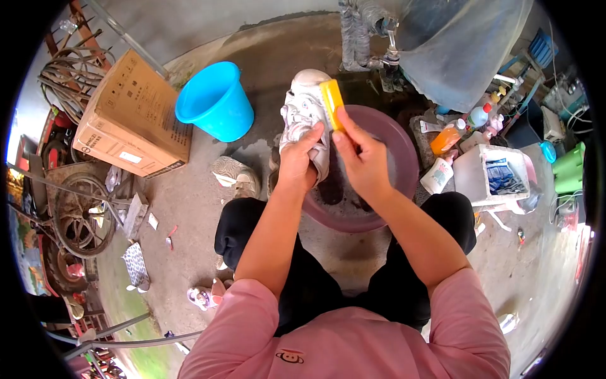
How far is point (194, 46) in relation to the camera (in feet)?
4.07

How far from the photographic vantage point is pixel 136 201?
829 millimetres

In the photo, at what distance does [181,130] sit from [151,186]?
1.493ft

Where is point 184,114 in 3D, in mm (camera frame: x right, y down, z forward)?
(-526, -306, 701)

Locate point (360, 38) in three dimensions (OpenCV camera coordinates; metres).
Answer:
(0.185, -0.463, 0.470)

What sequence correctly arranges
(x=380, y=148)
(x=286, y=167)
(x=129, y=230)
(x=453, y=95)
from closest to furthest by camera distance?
(x=380, y=148) < (x=286, y=167) < (x=453, y=95) < (x=129, y=230)

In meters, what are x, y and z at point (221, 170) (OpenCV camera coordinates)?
(-0.380, -0.060, 0.854)

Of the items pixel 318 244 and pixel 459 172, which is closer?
pixel 459 172

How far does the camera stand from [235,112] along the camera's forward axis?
0.75 m

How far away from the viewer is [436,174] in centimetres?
51.3

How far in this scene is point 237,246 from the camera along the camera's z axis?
12.70 inches

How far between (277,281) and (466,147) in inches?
29.23

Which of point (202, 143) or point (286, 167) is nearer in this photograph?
point (286, 167)

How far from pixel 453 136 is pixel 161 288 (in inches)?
62.32

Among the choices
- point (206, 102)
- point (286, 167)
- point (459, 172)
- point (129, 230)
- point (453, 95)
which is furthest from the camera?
point (129, 230)

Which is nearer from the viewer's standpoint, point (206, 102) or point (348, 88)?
point (206, 102)

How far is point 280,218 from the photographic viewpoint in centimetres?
28.0

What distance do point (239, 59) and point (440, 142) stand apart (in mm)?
1296

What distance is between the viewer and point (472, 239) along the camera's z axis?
10.00 inches

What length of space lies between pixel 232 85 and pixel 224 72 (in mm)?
113

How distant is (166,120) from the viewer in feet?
2.62

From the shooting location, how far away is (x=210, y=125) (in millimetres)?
740

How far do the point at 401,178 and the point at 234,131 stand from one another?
2.457 feet
